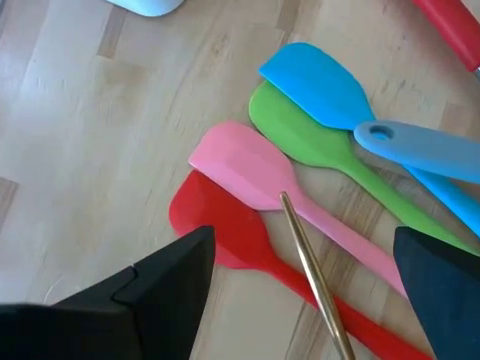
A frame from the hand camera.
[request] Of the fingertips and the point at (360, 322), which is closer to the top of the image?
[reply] The fingertips.
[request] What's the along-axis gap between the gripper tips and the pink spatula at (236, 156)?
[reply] 8.7 centimetres.
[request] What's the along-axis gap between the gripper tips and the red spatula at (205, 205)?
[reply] 7.9 centimetres.
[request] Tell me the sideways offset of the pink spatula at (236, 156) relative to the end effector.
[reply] Left by 3.3 centimetres.
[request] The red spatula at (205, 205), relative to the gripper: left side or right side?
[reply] Left.
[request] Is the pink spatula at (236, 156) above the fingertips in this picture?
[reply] Yes.
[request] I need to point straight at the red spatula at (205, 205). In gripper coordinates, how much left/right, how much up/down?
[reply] Left by 5.2 centimetres, down by 2.2 centimetres.
